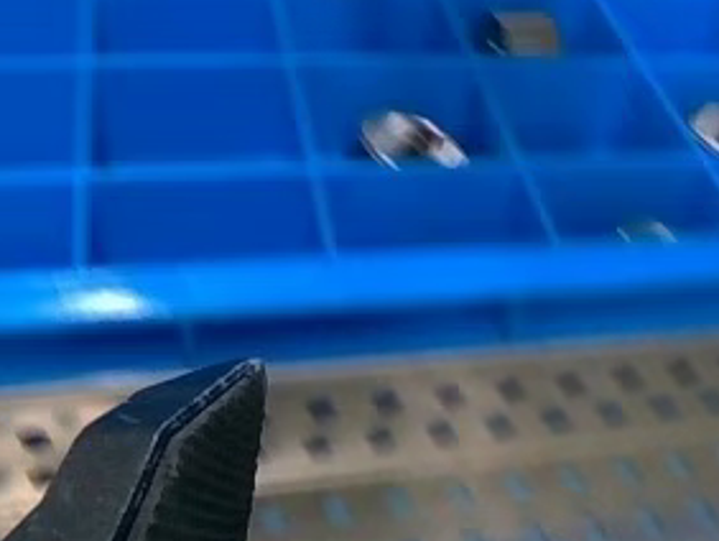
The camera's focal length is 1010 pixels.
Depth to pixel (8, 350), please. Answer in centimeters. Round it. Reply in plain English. The distance between the lens and pixel (8, 350) is 20 cm.
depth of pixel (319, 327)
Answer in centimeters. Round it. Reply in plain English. Pixel (319, 327) has a depth from the camera of 21 cm.
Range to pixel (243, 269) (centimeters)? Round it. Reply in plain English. Looking through the camera, pixel (243, 269) is about 21 cm away.
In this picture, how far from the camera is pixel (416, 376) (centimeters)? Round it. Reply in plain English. The photo places pixel (416, 376) at a depth of 21 cm.
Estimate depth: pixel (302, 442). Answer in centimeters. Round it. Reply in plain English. Along the camera's viewing axis, pixel (302, 442) is 22 cm out.
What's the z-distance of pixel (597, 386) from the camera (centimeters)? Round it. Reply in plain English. In camera coordinates, pixel (597, 386) has a depth of 22 cm.
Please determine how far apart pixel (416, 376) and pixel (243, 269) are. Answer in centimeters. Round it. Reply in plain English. A straight line from pixel (416, 376) to pixel (243, 269) would be 4 cm long.
